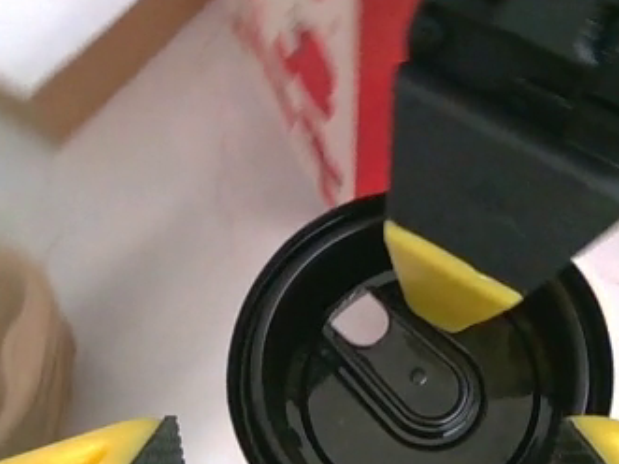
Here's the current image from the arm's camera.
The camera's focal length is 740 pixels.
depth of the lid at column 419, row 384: 7.3 in
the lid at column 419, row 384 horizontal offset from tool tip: Right 0.6 in
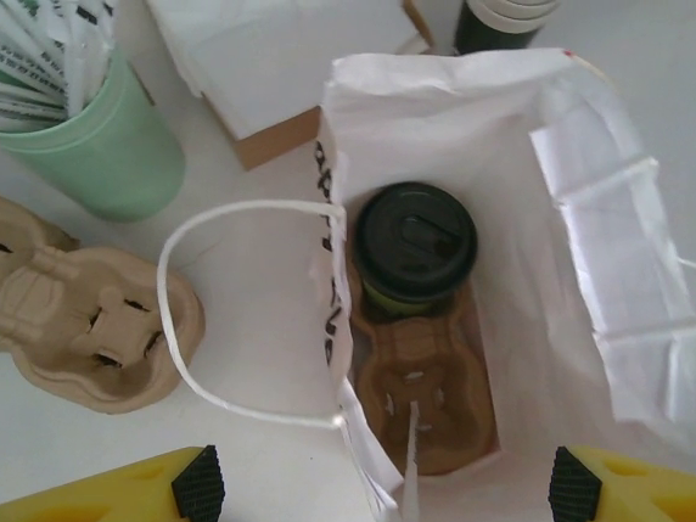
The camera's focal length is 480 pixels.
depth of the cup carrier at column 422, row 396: 16.5 in
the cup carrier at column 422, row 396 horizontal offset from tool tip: Right 1.5 in
